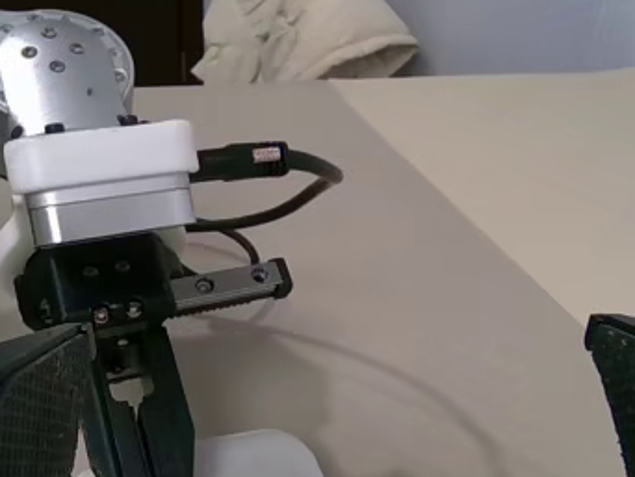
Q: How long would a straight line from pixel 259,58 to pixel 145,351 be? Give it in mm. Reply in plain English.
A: Just about 973mm.
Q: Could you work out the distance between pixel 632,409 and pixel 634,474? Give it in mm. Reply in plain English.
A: Best guess: 8mm.
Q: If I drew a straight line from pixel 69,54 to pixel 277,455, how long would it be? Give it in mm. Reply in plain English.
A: That's roughly 174mm.
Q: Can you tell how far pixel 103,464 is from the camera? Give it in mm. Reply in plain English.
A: The camera is 238mm from pixel 103,464.
